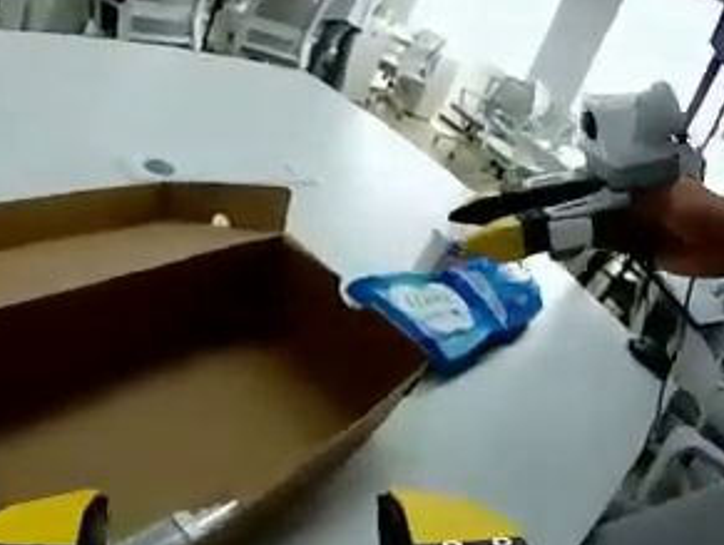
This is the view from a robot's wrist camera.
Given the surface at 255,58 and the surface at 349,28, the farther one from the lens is the surface at 349,28.
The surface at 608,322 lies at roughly 0.85 m from the camera.
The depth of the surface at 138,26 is 2.35 m.
